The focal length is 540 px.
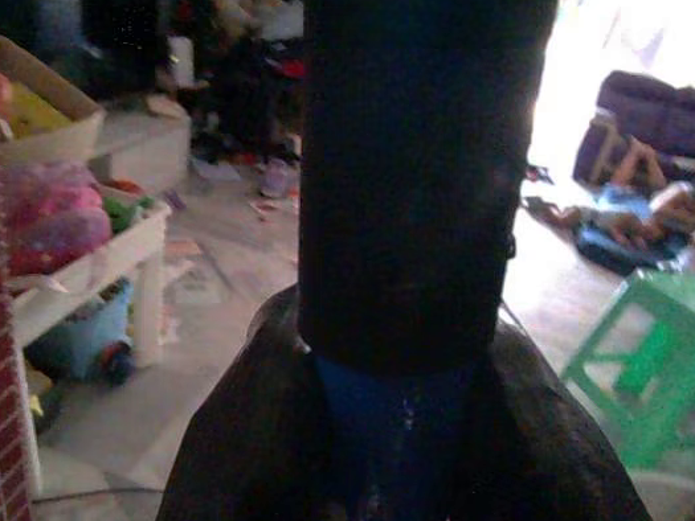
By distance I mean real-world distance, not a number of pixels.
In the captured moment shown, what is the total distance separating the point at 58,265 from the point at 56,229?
60mm

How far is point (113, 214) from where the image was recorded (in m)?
1.061

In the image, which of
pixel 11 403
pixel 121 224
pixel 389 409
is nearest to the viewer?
pixel 389 409

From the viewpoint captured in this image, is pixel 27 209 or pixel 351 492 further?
pixel 27 209

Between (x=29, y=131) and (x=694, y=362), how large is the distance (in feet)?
4.764

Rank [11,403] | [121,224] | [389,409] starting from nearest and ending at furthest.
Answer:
1. [389,409]
2. [11,403]
3. [121,224]

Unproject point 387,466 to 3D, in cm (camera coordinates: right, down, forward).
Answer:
(0.5, 2.6, 6.7)

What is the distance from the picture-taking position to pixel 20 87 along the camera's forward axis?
3.494ft

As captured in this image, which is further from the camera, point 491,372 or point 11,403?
point 11,403

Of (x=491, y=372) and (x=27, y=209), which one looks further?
(x=27, y=209)

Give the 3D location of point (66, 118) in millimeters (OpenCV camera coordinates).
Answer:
(-562, -284, 1061)

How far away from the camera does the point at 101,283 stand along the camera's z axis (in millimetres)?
961

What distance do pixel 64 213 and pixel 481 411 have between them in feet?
3.051

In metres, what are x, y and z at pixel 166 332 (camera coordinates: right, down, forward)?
(-0.483, 0.192, 1.409)

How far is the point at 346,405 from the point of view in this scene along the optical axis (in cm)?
6.4

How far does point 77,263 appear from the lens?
0.884 meters

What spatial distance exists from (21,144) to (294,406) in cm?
102.2

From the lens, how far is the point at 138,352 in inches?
49.33

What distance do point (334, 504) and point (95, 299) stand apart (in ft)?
4.140

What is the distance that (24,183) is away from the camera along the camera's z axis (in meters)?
0.826

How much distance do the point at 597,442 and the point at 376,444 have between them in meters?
0.025

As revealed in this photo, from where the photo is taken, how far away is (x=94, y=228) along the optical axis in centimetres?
91.4

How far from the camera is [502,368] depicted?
6.8 cm
